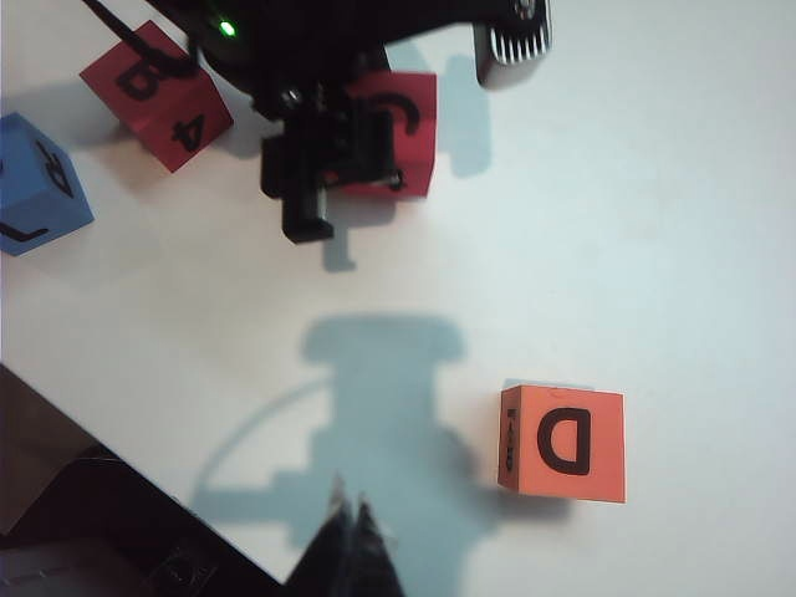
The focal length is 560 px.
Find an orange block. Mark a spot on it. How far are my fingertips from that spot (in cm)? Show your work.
Where the fingertips would meet: pixel (352, 516), depth ≈ 9.6 cm
Orange block: pixel (562, 435), depth ≈ 27.2 cm
Ahead = object depth - fingertip depth = 27.2 - 9.6 = 17.6 cm
Right of the fingertips ≈ 8.4 cm
Down from the fingertips ≈ 3.0 cm
Straight-line distance = √(ahead² + right² + down²) = √(17.6² + 8.4² + 3.0²) = 19.7 cm
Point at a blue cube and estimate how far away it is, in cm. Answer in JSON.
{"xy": [42, 199], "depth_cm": 30.0}
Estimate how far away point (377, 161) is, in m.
0.22
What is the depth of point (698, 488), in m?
0.32
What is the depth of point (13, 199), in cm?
29.1
